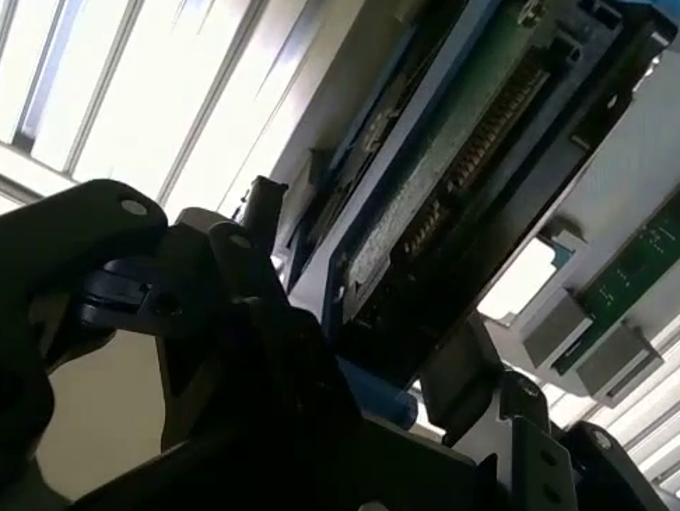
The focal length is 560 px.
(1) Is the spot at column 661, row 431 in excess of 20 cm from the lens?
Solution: Yes.
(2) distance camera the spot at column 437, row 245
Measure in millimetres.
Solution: 89 mm.
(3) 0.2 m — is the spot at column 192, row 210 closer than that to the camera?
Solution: Yes.
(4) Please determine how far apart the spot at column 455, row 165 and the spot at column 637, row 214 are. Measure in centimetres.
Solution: approx 19.2 cm
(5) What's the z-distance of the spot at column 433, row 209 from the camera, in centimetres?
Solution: Somewhere near 8.9 cm.
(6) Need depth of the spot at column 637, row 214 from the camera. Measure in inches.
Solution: It's about 9.6 in away.
